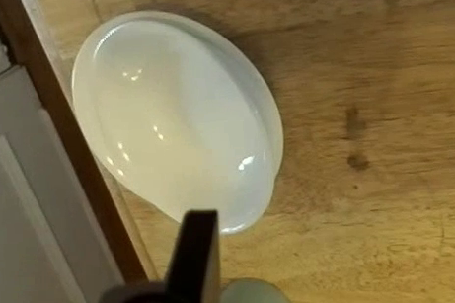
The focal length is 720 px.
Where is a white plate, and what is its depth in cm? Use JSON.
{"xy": [177, 113], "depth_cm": 44.9}
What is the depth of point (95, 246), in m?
1.94
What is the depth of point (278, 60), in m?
0.42
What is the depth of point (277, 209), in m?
0.48
